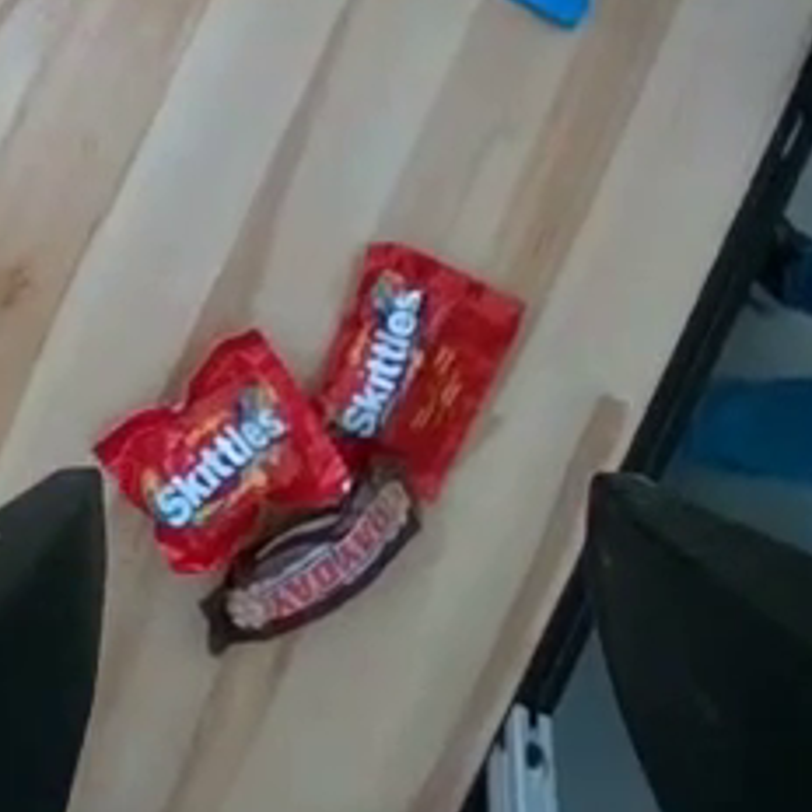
> For a 2 centimeters opening, is the brown bar at (309, 579) narrow enough? Return a boolean.
False
> From where this photo was taken, how far away is the brown bar at (309, 579)? Reply in plain English.
Its depth is about 39.3 centimeters.
